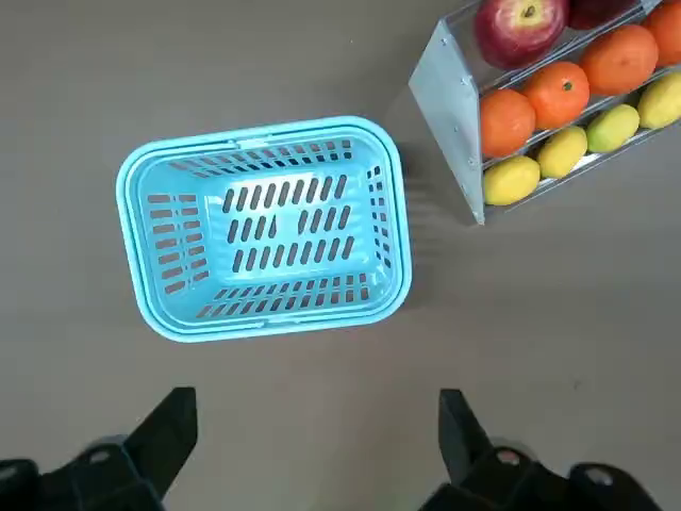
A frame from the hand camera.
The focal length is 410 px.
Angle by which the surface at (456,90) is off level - 90°
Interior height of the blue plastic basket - 18 cm
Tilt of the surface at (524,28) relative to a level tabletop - 19°
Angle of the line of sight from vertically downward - 7°
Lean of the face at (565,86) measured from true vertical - 82°
